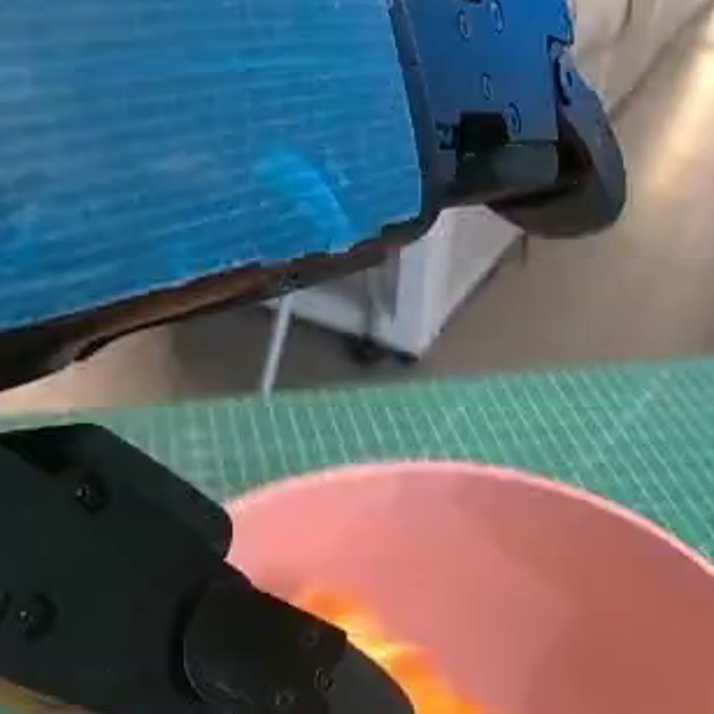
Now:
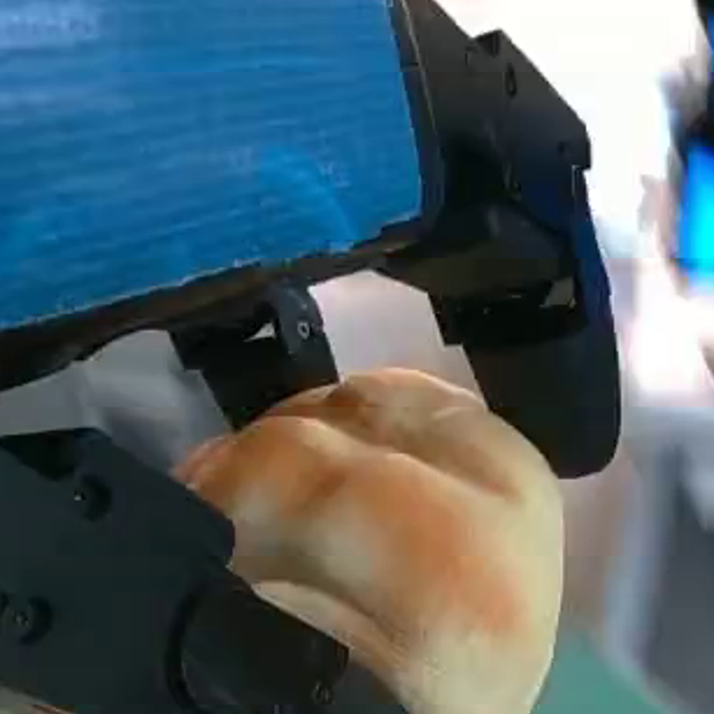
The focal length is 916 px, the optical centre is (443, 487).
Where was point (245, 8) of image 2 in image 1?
on the gripper
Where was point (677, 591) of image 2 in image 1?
out of view
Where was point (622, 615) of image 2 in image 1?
out of view
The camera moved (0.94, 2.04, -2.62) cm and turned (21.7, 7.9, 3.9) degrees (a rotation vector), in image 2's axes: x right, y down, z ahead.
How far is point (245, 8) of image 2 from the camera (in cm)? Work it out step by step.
Match in image 1: it moves with the camera, so can't triangulate
Depth by eye ≈ 6.5 cm
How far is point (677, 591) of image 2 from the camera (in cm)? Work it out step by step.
Match in image 1: out of view, so can't triangulate
Depth by eye ≈ 126.4 cm
